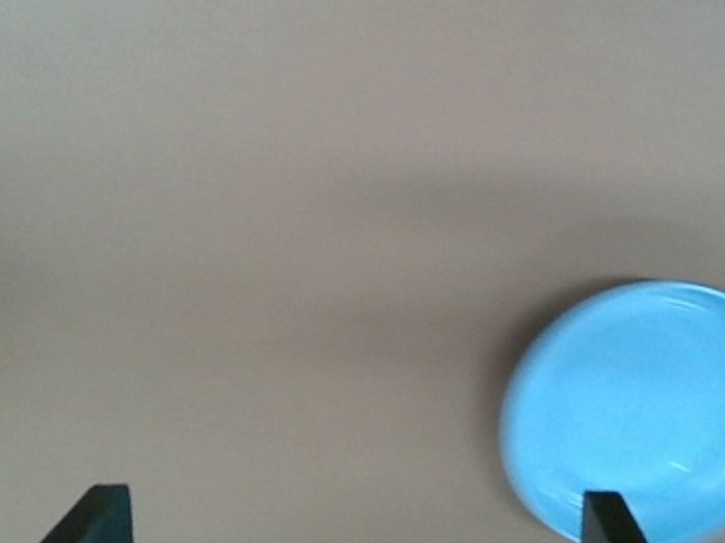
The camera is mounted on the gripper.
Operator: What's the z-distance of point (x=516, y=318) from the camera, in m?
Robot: Maybe 0.503 metres.
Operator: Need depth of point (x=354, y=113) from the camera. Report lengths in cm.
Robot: Close to 46.4 centimetres.
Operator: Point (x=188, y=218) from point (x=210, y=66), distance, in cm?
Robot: approx 9.4 centimetres
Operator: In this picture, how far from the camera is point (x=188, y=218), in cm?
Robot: 47.9 centimetres from the camera.
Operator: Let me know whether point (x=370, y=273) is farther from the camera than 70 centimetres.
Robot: no
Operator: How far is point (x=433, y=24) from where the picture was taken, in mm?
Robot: Around 450 millimetres.
